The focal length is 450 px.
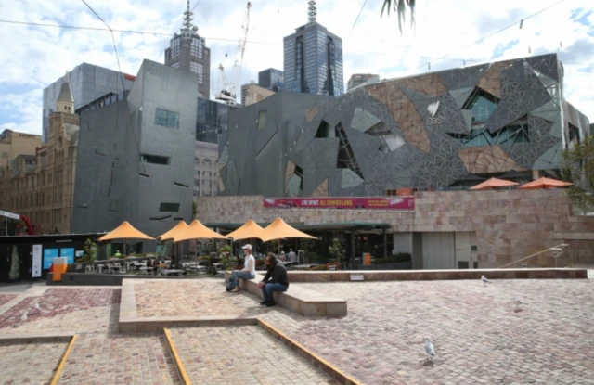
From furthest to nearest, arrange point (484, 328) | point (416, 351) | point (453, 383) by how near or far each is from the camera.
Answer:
point (484, 328), point (416, 351), point (453, 383)

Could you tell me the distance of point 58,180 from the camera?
75.2m

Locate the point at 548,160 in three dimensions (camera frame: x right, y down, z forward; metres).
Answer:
(19.65, -2.54, 34.84)

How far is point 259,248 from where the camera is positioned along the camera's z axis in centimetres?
3506

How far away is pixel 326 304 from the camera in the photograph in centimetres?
873

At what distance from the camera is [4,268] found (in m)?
24.3

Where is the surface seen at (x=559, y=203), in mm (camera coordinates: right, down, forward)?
(14446, 614, 24531)

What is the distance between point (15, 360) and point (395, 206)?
87.8ft

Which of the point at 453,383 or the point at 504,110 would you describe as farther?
the point at 504,110

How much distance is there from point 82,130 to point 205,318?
53.7 m

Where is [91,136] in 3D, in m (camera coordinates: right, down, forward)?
(-24.89, -6.74, 53.91)

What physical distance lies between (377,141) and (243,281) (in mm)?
33013

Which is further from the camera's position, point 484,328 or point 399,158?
point 399,158

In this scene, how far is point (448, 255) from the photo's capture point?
1195 inches

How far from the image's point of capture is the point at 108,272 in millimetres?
22484

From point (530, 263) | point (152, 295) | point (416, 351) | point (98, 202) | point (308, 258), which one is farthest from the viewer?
point (98, 202)

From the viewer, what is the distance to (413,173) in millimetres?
40719

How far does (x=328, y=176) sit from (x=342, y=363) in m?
41.8

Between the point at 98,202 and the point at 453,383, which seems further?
the point at 98,202

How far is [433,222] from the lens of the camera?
2972 cm

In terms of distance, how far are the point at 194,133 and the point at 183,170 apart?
4.93 m

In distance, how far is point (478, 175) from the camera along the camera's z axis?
38.7m

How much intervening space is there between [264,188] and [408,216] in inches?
1106
